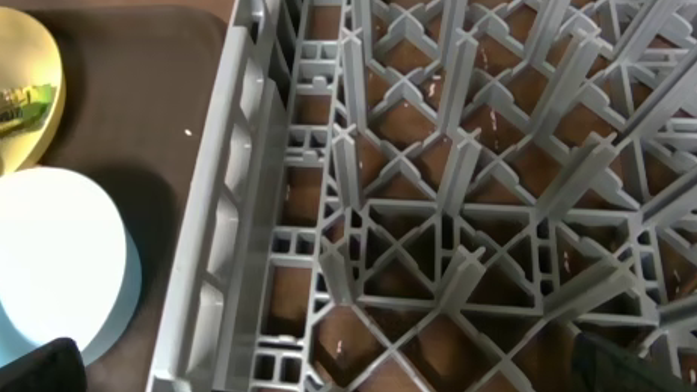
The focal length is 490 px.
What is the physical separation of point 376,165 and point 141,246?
0.152m

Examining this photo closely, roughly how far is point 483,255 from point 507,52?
14.3 cm

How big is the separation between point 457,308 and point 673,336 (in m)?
0.104

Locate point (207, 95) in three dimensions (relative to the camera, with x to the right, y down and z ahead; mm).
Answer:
(-98, -70, 336)

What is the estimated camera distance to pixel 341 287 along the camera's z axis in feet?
0.736

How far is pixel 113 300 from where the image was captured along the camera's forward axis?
0.756 feet

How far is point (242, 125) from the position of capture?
238 mm

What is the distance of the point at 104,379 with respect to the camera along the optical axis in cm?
26.2

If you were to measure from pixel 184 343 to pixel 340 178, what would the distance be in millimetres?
103

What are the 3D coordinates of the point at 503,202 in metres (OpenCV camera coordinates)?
(0.087, 0.004, 0.284)

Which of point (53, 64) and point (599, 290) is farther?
point (53, 64)

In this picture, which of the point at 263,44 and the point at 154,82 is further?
the point at 154,82

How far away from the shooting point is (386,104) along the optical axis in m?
0.313

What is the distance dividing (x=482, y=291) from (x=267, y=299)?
0.115 m

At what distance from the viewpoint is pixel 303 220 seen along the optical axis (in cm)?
29.3

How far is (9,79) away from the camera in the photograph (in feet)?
1.140

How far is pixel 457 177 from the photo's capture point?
235 mm

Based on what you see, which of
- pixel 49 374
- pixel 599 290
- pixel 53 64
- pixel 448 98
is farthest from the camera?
pixel 53 64

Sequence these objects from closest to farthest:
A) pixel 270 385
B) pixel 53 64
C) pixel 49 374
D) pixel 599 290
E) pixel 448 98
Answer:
1. pixel 49 374
2. pixel 599 290
3. pixel 270 385
4. pixel 448 98
5. pixel 53 64

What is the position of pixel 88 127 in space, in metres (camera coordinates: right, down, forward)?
(-0.183, -0.048, 0.332)

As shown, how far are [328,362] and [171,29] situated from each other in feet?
0.877

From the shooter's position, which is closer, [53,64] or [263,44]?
[263,44]

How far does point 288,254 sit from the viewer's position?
0.273 m
